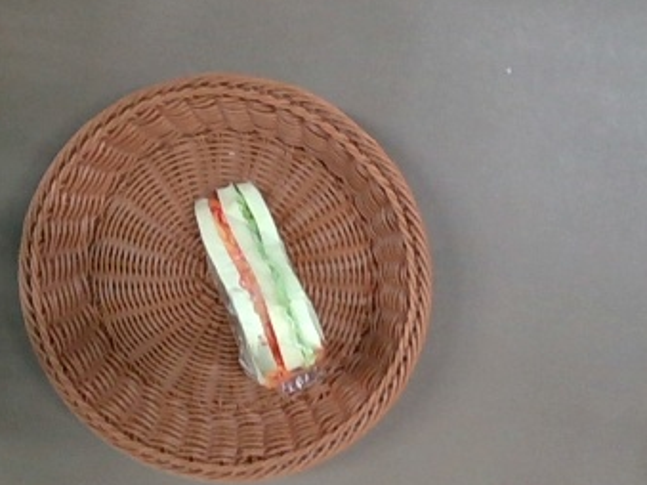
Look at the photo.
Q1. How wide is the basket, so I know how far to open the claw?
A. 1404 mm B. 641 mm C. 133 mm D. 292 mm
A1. D

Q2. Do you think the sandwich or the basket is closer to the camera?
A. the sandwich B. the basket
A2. A

